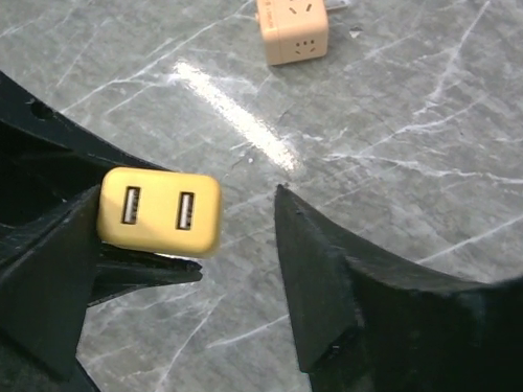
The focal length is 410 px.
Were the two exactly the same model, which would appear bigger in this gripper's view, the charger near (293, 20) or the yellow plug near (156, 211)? the yellow plug
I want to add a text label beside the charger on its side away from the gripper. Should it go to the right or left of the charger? right
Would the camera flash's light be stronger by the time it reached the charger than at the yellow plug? no
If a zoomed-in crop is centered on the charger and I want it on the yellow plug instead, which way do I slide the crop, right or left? left
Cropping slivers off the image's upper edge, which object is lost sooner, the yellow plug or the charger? the charger
